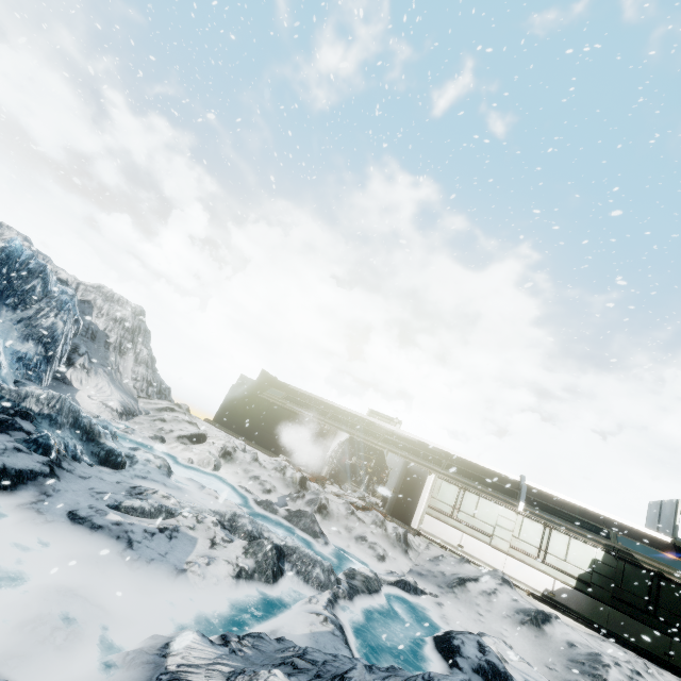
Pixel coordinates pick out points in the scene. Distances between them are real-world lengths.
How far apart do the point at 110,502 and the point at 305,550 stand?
4339 millimetres

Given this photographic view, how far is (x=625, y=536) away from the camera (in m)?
14.4

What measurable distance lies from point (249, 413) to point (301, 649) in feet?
61.0

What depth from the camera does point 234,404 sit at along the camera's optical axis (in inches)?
890

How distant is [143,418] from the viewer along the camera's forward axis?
1599 cm

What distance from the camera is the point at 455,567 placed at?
12.8 m

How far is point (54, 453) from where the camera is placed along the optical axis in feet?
22.3

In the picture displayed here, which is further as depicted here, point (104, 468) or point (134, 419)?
point (134, 419)

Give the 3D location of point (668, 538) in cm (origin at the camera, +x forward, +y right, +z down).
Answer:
(1539, 1484, 897)

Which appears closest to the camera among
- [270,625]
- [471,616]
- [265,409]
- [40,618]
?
[40,618]

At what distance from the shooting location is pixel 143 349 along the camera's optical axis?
21.1m

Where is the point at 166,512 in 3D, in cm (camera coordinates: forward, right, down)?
(690, -352, 348)

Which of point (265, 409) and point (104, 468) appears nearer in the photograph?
point (104, 468)

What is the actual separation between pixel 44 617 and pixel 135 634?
102 cm

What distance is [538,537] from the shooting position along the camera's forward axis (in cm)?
1445

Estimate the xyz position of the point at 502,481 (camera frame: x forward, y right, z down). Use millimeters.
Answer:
(17766, 8466, 7356)

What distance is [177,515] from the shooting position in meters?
7.02

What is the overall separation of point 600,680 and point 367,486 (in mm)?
17786

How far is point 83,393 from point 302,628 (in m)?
14.3

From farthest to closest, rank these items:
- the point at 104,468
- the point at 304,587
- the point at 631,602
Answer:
the point at 631,602, the point at 104,468, the point at 304,587

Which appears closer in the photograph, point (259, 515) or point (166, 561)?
point (166, 561)

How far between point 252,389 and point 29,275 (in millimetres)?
13001

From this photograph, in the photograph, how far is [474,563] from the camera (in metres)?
14.8
